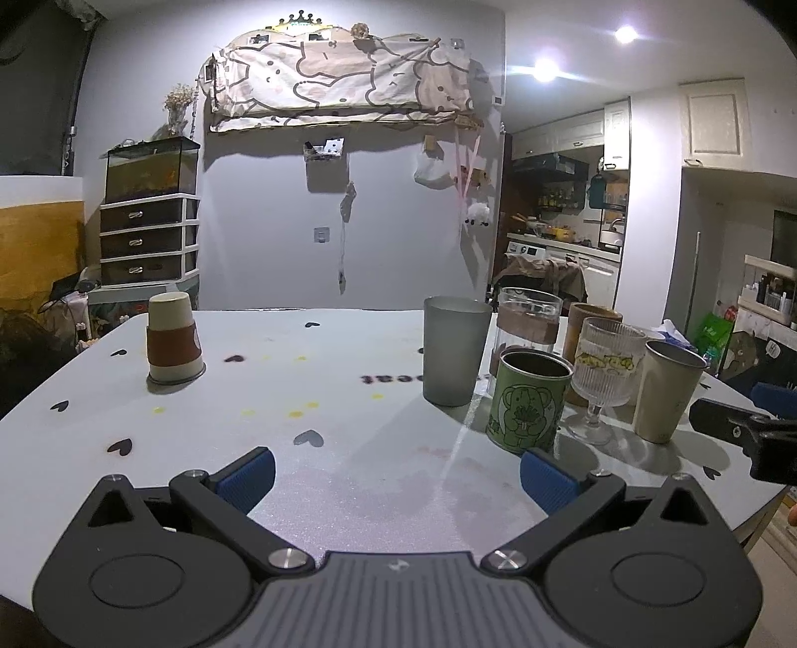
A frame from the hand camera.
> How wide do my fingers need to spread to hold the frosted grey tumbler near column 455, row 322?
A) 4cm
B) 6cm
B)
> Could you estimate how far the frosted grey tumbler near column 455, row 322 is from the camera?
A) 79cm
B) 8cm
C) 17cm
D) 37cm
D)
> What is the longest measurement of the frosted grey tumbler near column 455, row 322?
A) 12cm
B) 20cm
A)
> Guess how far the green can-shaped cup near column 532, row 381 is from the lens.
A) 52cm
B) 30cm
B)
